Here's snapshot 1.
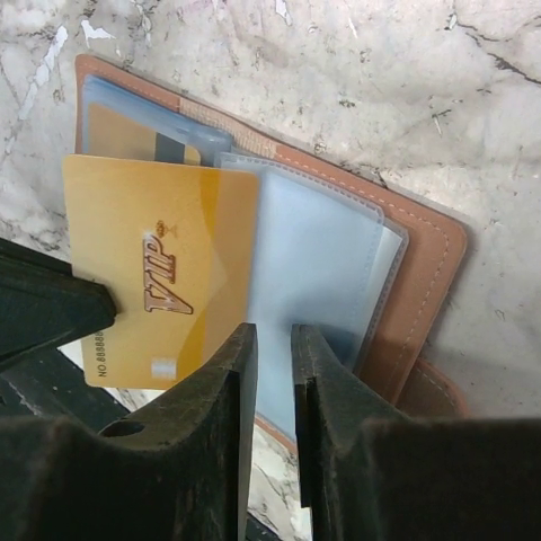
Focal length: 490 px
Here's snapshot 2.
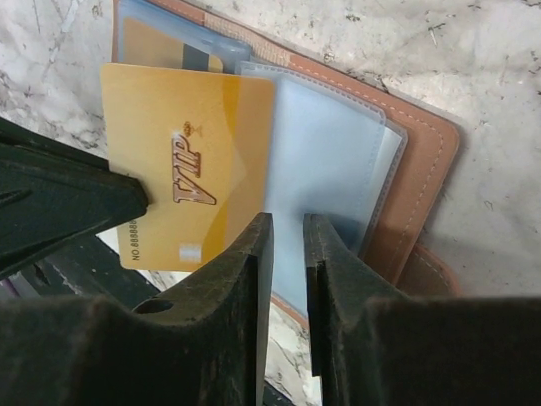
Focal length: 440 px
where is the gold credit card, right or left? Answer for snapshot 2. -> left
